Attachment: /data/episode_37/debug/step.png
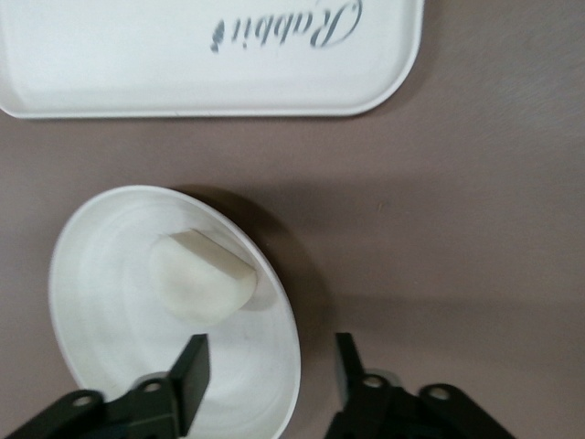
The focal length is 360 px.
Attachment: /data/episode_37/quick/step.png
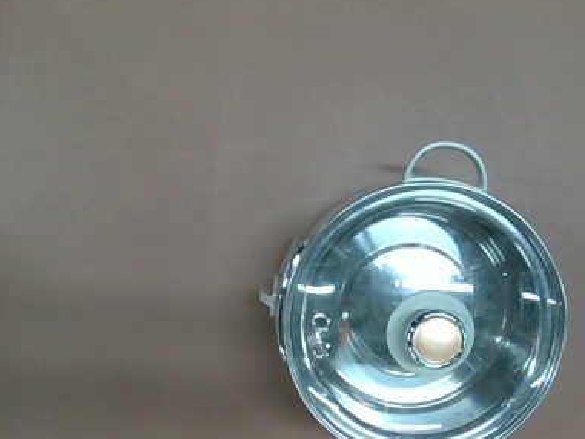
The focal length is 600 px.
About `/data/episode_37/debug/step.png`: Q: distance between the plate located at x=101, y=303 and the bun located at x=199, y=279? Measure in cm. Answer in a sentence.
The bun located at x=199, y=279 lies at a distance from the plate located at x=101, y=303 of about 10.0 cm.
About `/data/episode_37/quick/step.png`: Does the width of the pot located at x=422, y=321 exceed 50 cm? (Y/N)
N
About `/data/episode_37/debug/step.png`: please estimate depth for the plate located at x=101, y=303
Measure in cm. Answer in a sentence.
As far as I can tell, the plate located at x=101, y=303 is 25.5 cm from the camera.
